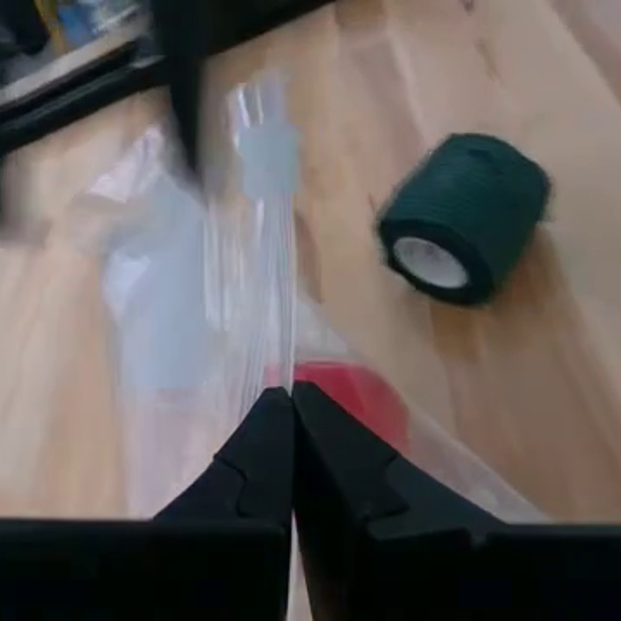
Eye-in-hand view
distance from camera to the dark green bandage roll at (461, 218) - 21.0 cm.
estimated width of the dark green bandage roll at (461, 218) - 5.4 cm.
